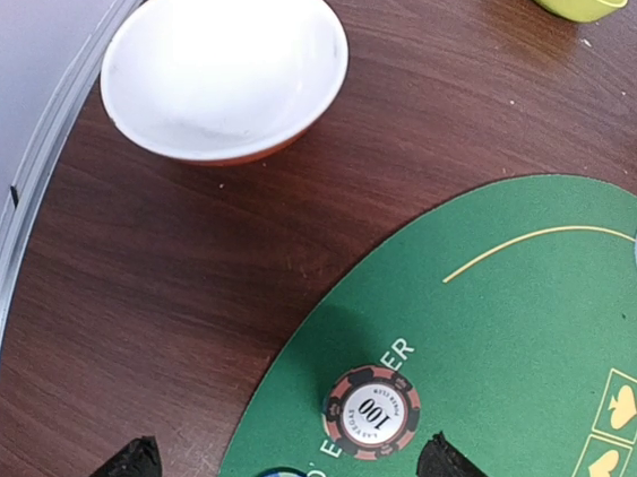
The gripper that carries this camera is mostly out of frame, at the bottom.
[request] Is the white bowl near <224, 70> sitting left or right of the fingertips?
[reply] left
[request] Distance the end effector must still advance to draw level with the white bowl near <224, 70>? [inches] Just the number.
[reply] 6.5
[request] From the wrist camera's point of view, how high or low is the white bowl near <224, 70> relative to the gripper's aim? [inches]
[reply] up 4.2
